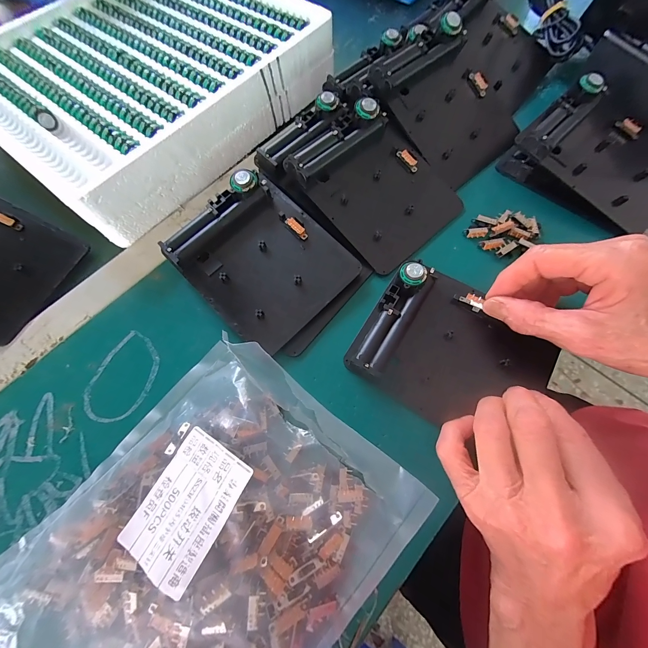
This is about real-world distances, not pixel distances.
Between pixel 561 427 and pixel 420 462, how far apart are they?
0.081 metres

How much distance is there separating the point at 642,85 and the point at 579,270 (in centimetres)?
25.9

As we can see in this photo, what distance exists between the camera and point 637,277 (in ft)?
0.486

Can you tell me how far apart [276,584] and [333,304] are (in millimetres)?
179

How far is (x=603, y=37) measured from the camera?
277mm

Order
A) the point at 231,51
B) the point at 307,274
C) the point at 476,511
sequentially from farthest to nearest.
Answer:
the point at 231,51
the point at 307,274
the point at 476,511

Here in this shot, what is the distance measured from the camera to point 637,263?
0.148 metres

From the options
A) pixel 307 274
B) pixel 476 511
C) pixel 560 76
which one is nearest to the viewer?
pixel 476 511

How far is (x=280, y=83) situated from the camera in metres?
0.289

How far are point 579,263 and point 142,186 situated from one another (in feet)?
1.059

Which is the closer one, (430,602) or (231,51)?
(231,51)

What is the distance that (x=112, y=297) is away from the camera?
0.250 metres

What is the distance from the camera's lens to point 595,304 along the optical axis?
0.545 feet

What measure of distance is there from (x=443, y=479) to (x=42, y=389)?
0.298 m

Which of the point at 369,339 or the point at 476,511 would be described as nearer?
the point at 476,511

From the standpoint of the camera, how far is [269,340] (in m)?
0.220

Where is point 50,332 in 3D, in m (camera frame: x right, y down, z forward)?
(-0.228, 0.007, 0.237)

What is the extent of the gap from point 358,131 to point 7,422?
0.360 metres

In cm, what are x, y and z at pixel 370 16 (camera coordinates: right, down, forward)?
(6.6, -43.8, 40.6)

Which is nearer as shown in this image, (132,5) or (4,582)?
(4,582)

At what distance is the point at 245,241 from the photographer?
0.237 m

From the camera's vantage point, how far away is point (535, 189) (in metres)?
0.268

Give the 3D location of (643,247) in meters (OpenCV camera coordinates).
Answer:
(0.165, -0.039, 0.147)
